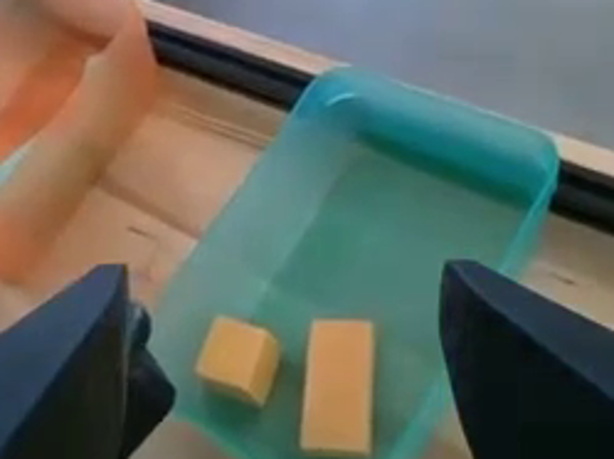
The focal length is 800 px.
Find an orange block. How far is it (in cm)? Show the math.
Position in the image: (341, 344)
Endpoints: (335, 454), (341, 319)
Size in the image = √((341 - 335)² + (454 - 319)²) = 135 px
Real size ≈ 6.3 cm
Distance = focal length · real size / size in the image = 800 · 6.3 / 135 = 37.3 cm
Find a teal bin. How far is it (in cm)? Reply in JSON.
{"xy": [403, 181], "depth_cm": 43.4}
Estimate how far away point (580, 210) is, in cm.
38.9
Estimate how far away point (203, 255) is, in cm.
38.7
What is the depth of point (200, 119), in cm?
51.0
